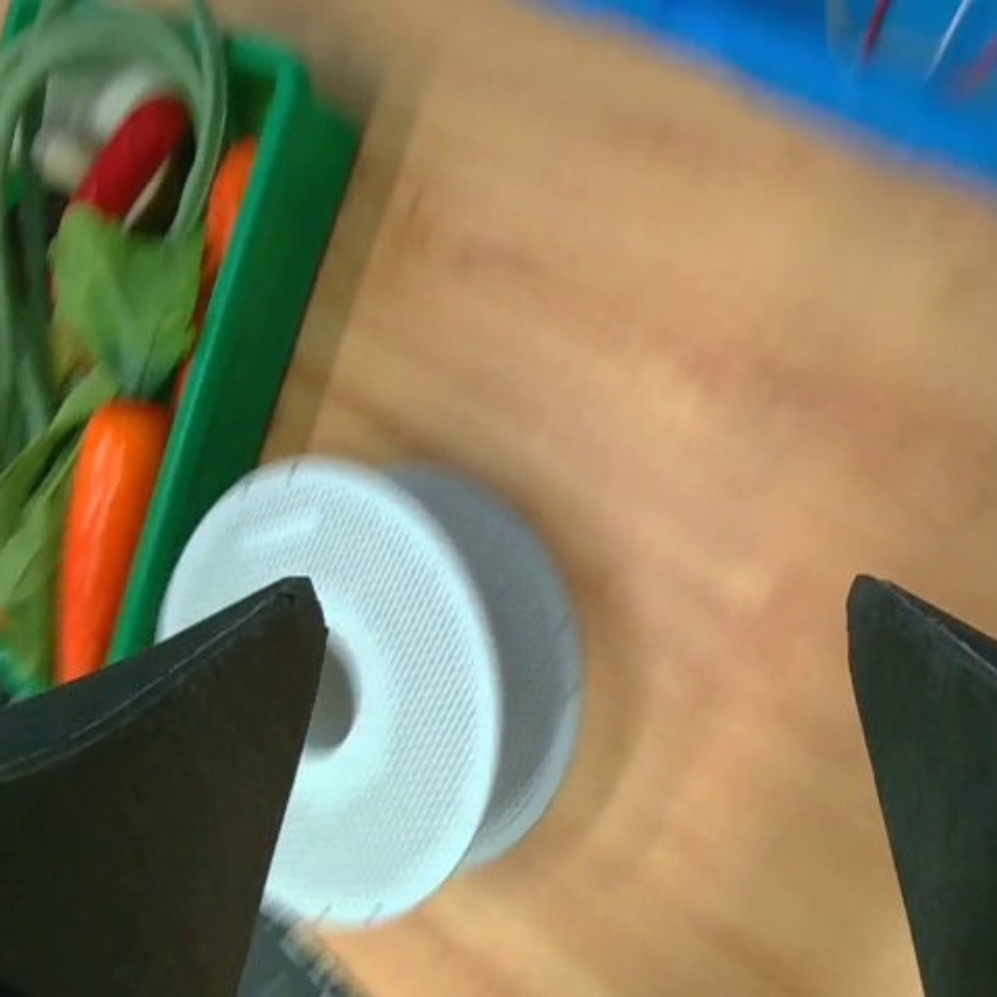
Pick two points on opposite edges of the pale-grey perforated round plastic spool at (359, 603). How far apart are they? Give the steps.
Real size ≈ 18.2 cm
Edges: (303, 459), (462, 867)
Size in the image = √((462 - 303)² + (867 - 459)²) = 438 px
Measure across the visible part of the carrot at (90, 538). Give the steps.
Real size ≈ 3.5 cm
Edges: (67, 532), (135, 550)
Size in the image = √((135 - 67)² + (550 - 532)²) = 70 px
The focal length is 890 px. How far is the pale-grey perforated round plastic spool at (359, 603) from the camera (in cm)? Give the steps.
Distance = focal length × real size / size in the image = 890 × 18.2 / 438 = 37.0 cm
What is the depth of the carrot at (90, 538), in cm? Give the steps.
Distance = focal length × real size / size in the image = 890 × 3.5 / 70 = 44.5 cm
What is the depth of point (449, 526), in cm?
38.4
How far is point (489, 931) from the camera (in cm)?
42.2
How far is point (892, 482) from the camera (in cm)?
33.7
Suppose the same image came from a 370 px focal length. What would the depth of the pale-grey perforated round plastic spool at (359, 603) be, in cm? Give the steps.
Distance = focal length × real size / size in the image = 370 × 18.2 / 438 = 15.4 cm
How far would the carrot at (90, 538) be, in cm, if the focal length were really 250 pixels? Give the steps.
Distance = focal length × real size / size in the image = 250 × 3.5 / 70 = 12.5 cm
